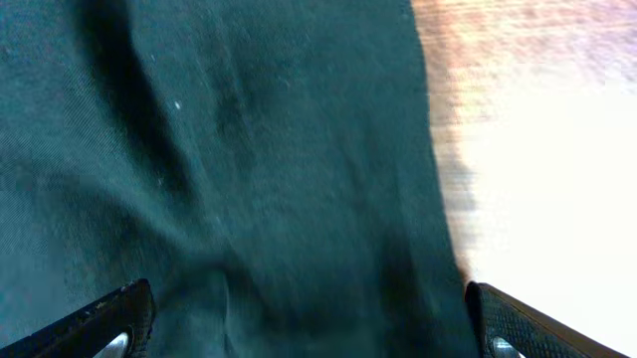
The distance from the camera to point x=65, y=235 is 11.9 cm.
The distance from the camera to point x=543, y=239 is 9.3 cm.
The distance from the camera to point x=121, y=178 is 11.1 cm.
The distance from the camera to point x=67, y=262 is 12.0 cm.
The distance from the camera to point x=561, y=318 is 9.6 cm.
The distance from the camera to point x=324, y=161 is 9.8 cm.
